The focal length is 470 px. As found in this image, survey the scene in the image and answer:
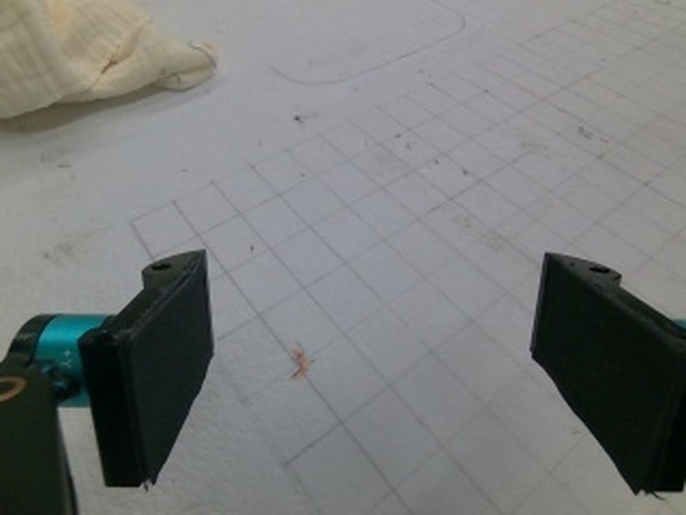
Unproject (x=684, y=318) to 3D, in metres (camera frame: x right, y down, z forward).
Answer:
(0.123, 0.022, 0.171)

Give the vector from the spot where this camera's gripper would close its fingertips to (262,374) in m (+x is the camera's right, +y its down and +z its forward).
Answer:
(-0.032, 0.031, 0.037)

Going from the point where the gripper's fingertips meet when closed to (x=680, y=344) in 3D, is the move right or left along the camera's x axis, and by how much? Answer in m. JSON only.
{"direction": "right", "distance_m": 0.042}

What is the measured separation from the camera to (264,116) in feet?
0.79

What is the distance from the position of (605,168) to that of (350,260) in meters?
0.14

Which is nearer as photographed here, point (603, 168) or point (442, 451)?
point (442, 451)

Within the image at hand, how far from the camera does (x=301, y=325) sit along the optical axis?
0.536 feet

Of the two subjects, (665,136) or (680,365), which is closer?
(680,365)

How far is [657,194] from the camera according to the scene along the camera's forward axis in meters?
0.21

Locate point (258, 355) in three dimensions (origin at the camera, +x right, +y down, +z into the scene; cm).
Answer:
(-2.9, 3.3, 15.5)

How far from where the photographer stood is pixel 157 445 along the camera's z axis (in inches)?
2.91

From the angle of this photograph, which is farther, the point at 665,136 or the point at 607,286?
the point at 665,136

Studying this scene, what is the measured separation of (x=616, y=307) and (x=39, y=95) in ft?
0.81

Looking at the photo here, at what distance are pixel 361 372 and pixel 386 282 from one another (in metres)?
0.04

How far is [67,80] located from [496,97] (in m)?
0.22

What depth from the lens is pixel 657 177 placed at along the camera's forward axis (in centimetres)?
22.0

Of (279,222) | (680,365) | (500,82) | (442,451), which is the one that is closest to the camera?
(680,365)

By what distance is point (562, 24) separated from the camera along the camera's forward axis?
1.043 ft

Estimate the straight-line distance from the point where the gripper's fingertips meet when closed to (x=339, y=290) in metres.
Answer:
0.06

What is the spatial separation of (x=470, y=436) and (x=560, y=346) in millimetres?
59

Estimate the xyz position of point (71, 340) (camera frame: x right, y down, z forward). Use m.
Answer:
(-0.045, 0.014, 0.076)

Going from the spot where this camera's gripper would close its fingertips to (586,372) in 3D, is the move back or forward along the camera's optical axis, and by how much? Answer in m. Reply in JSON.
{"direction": "back", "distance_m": 0.028}

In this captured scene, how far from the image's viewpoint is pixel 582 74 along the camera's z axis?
278mm

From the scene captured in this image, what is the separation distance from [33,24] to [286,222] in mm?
150

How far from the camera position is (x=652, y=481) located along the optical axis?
7.0cm

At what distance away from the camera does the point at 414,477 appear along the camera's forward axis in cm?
13.3

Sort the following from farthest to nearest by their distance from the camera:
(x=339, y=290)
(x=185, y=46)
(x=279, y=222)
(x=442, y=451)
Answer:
(x=185, y=46)
(x=279, y=222)
(x=339, y=290)
(x=442, y=451)
